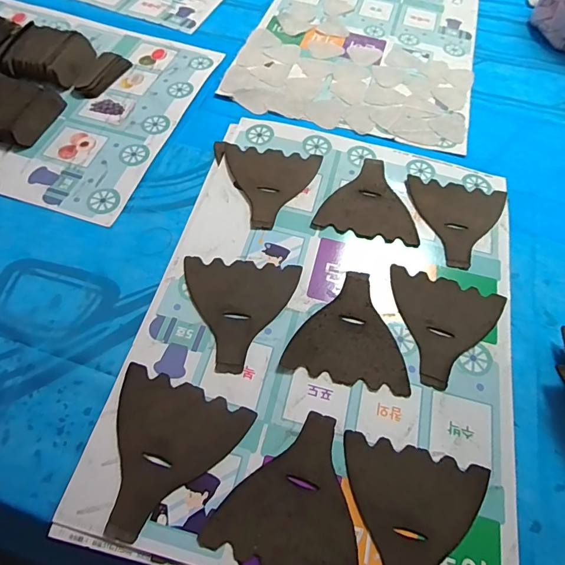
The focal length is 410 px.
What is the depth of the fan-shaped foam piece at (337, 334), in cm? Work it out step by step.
Edge pixels: (279, 363), (405, 364)
Actual size ≈ 13.6 cm
Apparent size = √((405 − 279)² + (364 − 363)²) = 126 px
Depth = focal length × actual size ÷ apparent size = 410 × 13.6 ÷ 126 = 44.3 cm
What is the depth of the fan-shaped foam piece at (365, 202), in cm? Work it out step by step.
Edge pixels: (310, 225), (415, 225)
Actual size ≈ 13.6 cm
Apparent size = 415 − 310 = 105 px
Depth = focal length × actual size ÷ apparent size = 410 × 13.6 ÷ 105 = 53.1 cm
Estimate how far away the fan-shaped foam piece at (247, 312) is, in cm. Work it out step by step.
Edge pixels: (184, 271), (301, 271)
Actual size ≈ 12.8 cm
Apparent size = 301 − 184 = 117 px
Depth = focal length × actual size ÷ apparent size = 410 × 12.8 ÷ 117 = 44.9 cm
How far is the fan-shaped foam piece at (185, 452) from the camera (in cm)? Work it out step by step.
Edge pixels: (192, 384), (130, 544)
Actual size ≈ 15.5 cm
Apparent size = √((192 − 130)² + (544 − 384)²) = 172 px
Depth = focal length × actual size ÷ apparent size = 410 × 15.5 ÷ 172 = 36.9 cm
